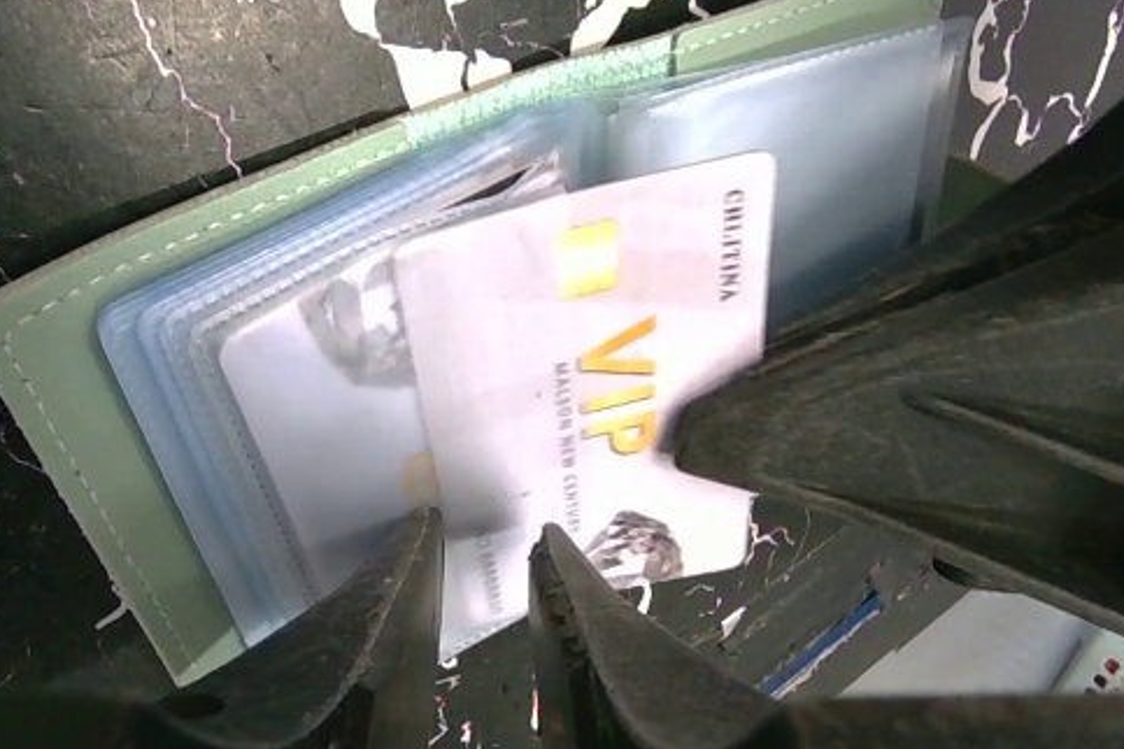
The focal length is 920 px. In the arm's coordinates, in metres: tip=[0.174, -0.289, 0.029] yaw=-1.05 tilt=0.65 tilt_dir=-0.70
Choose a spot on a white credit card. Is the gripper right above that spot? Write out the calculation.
White credit card: at (566, 319)
Where the gripper would land: (467, 524)
Gap right in the image ≈ 0.016 m
Gap up in the image ≈ 0.036 m
Image right, in the arm's axes = (cos(yaw), sin(yaw)) = (cos(-1.05), sin(-1.05)) = (0.498, -0.867)
Image up, in the arm's axes = (-sin(yaw), cos(yaw)) = (0.867, 0.498)
Move = gap right · image right + gap up · image up = 0.016 · (0.498, -0.867) + 0.036 · (0.867, 0.498) = (0.039, 0.004) m
Goal = tip + move = (0.174, -0.289) + (0.039, 0.004) = (0.213, -0.285) m
Distance to move = √(0.039² + 0.004²) = 0.039 m
Lined up (within 0.02 m)? 0.039 ≥ 0.02, so no
